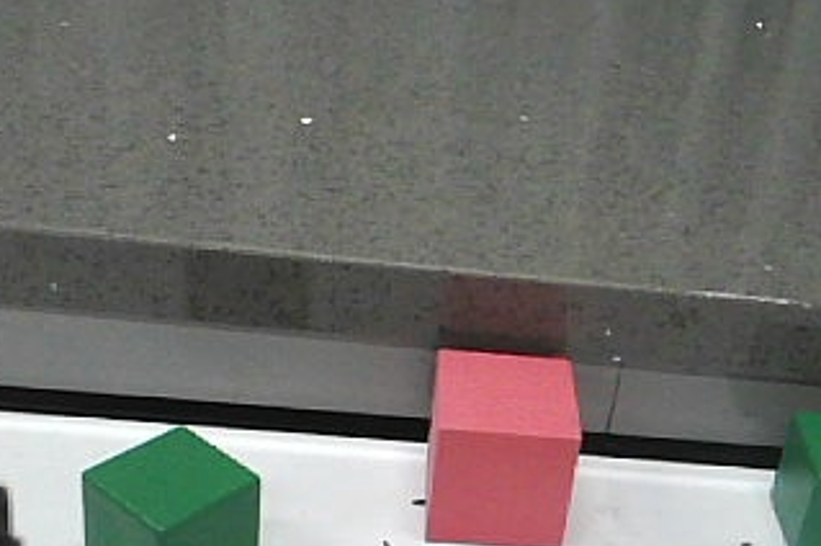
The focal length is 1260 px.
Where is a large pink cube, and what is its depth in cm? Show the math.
Location: (505, 441)
Endpoints: (497, 545), (511, 357)
Size in pixels = sqrt((511 - 497)^2 + (545 - 357)^2) = 189 px
True size: about 8.1 cm
Distance from the camera = focal length * true size / size in pixels = 1260 * 8.1 / 189 = 54.0 cm
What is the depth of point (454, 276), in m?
0.555
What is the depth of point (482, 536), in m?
0.539
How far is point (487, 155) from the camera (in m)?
0.667
